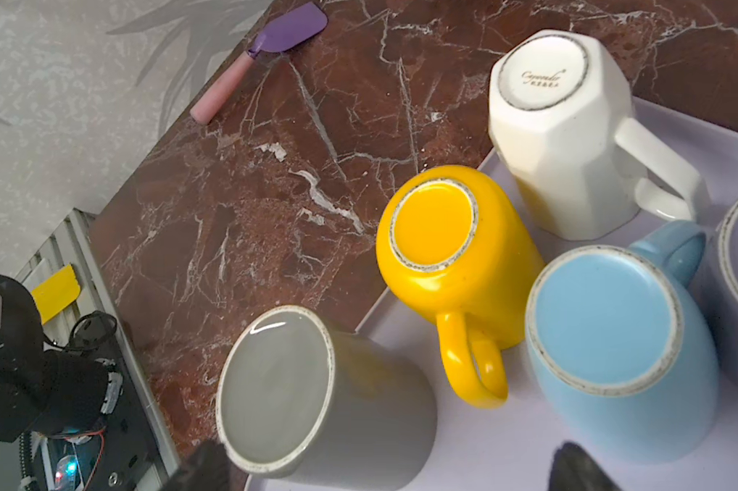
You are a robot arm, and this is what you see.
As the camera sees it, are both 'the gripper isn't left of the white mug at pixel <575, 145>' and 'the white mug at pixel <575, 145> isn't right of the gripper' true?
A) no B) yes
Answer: A) no
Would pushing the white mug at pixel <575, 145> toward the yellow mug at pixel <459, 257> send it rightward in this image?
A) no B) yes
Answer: A) no
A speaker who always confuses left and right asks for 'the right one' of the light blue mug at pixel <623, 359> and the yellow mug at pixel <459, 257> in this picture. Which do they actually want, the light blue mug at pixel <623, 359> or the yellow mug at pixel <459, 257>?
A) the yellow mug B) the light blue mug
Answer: A) the yellow mug
